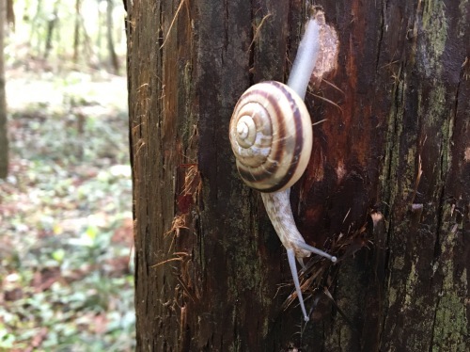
I want to know how far the point at (444, 39) is from the camera.
[A] 18.9 cm
[B] 28.4 cm
-> A
Distance of the snail shell near (271, 136) from camera < 46 cm?
[A] No
[B] Yes
-> B
The point at (392, 132): more than 8 cm from the lens or not?
[A] No
[B] Yes
-> B
In this picture, how far from the camera is the point at (182, 297)?
[A] 33.2 cm
[B] 21.8 cm
[C] 50.6 cm
[D] 14.3 cm
-> B
Tell me the distance from the viewpoint to the point at (296, 216).
[A] 20.3 cm
[B] 37.8 cm
[C] 5.8 cm
[D] 10.9 cm
-> A
